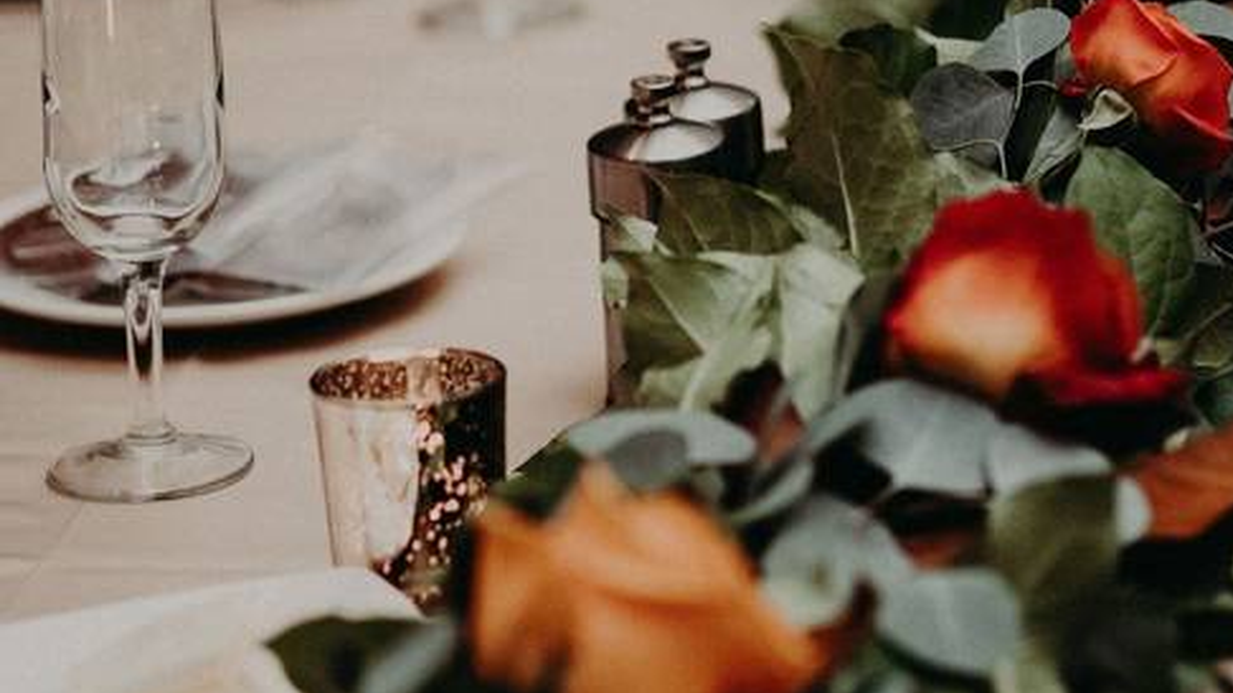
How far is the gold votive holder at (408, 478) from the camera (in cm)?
169.3
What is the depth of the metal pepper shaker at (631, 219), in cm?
175.4
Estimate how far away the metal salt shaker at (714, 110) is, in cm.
177.6
